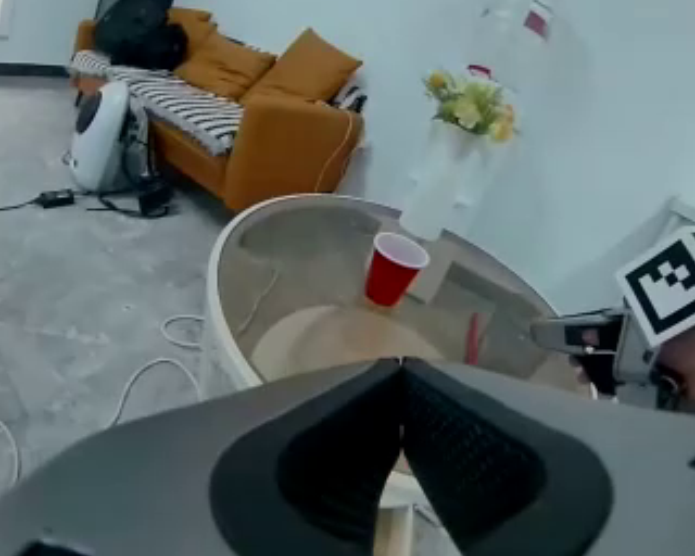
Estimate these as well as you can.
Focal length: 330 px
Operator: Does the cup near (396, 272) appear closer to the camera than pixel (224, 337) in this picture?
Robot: no
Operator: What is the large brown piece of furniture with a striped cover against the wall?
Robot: A sofa
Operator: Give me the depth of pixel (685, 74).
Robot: 26.7 in
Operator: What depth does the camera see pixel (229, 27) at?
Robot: 61.1 in
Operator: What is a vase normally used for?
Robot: A vase is normally used for holding and displaying flowers.
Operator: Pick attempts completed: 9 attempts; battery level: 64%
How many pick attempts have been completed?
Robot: 9 attempts
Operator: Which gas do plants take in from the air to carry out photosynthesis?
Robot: Plants take in carbon dioxide for photosynthesis.
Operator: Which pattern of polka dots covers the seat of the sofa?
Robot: The cover on the sofa seat has black and white stripes, not polka dots.
